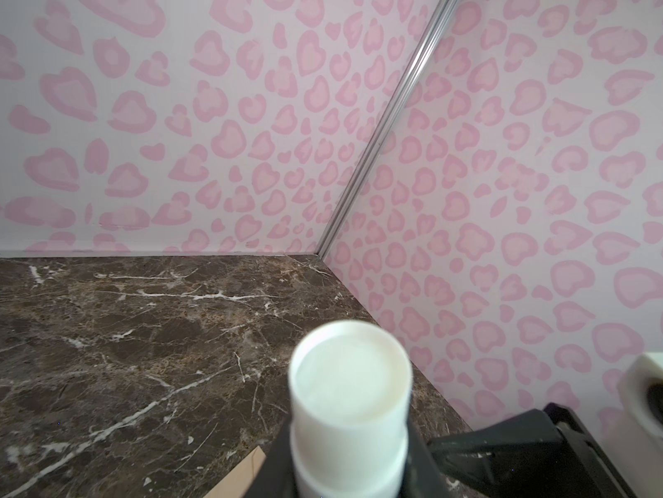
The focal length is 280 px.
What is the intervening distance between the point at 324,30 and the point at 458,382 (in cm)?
81.1

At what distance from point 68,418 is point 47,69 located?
1.325 ft

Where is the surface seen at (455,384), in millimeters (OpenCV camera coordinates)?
(314, 321, 688)

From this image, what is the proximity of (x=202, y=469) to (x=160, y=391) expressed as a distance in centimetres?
11.0

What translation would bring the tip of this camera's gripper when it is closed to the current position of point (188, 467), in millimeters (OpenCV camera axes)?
(-167, 183, 235)

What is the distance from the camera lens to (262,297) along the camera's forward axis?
2.051ft

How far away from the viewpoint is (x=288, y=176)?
0.715 metres

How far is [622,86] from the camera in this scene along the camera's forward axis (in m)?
0.501

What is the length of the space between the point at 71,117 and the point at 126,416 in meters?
0.393

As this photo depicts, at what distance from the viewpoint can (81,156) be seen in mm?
449

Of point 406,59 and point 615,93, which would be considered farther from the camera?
point 406,59

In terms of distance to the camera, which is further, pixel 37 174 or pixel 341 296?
pixel 341 296

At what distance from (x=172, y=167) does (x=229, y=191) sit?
12.3cm

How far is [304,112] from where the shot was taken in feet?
2.116

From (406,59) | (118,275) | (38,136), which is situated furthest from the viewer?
(406,59)

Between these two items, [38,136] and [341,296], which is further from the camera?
[341,296]

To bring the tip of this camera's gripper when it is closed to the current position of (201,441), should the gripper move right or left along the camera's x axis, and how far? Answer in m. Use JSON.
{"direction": "left", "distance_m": 0.164}

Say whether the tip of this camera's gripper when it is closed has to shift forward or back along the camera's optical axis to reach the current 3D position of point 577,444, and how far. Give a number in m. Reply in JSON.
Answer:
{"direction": "forward", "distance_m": 0.059}

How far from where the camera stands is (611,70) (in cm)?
51.2

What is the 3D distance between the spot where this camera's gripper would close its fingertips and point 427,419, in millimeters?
576

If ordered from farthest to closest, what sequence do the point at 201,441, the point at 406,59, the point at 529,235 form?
the point at 406,59 → the point at 529,235 → the point at 201,441

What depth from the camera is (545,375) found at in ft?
1.872

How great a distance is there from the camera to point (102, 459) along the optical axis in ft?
0.991

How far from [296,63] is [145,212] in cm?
40.6

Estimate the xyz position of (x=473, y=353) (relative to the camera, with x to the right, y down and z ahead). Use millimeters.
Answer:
(348, 238, 662)

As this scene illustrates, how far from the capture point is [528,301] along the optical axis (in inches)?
23.34

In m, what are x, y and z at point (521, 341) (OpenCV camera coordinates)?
(0.426, 0.194, 0.600)
